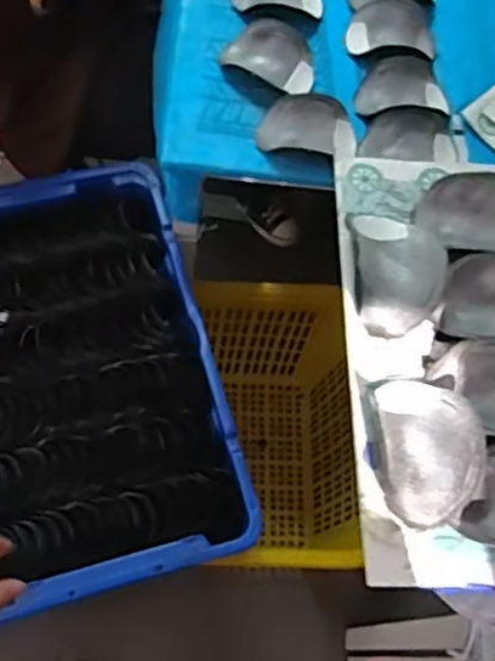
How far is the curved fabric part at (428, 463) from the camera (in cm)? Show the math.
Edges: (424, 381), (424, 530)
Physical span ≈ 14.1 cm
Apparent span = 530 - 381 = 149 px
Focal length ≈ 750 px
Depth = focal length × physical span / apparent span = 750 × 14.1 / 149 = 71.0 cm
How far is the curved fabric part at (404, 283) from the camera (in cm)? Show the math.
Edges: (387, 217), (387, 338)
Physical span ≈ 12.7 cm
Apparent span = 338 - 217 = 121 px
Depth = focal length × physical span / apparent span = 750 × 12.7 / 121 = 78.7 cm
